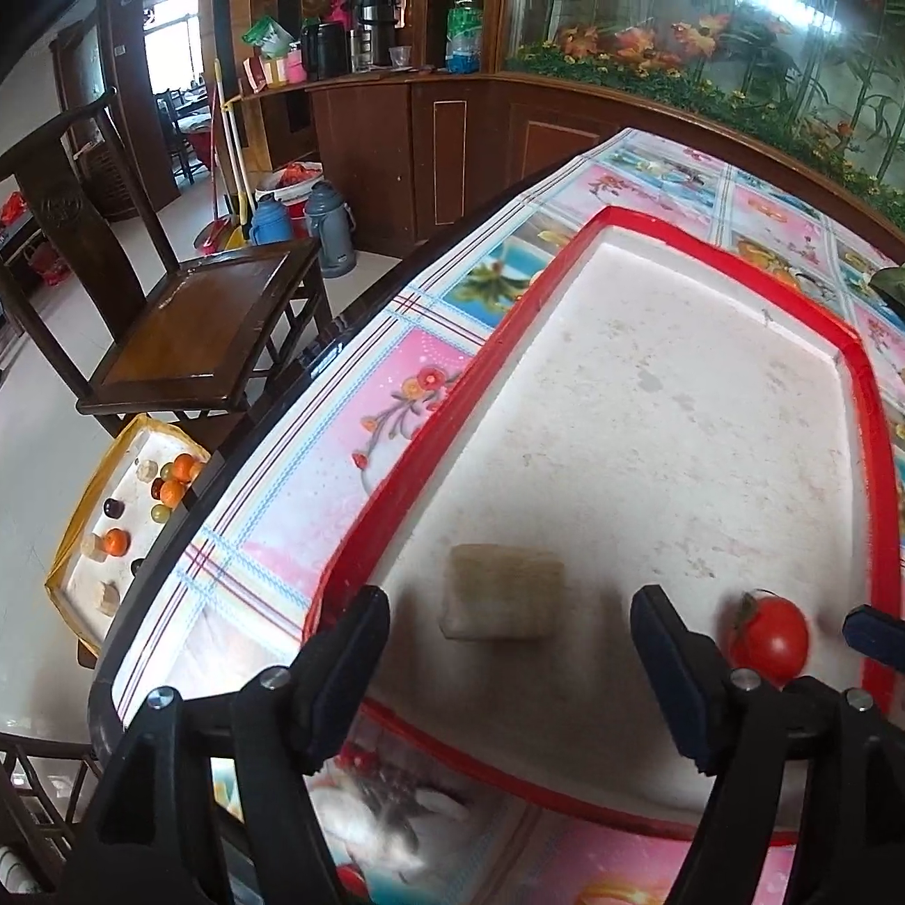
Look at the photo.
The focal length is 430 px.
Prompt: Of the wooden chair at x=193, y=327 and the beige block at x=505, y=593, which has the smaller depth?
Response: The beige block

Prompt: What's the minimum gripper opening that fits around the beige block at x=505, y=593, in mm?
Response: 34 millimeters

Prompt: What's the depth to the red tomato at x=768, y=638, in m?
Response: 0.112 meters

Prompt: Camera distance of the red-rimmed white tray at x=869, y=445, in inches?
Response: 6.9 inches

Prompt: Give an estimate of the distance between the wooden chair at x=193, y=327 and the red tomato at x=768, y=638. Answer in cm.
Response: 81.9 centimeters

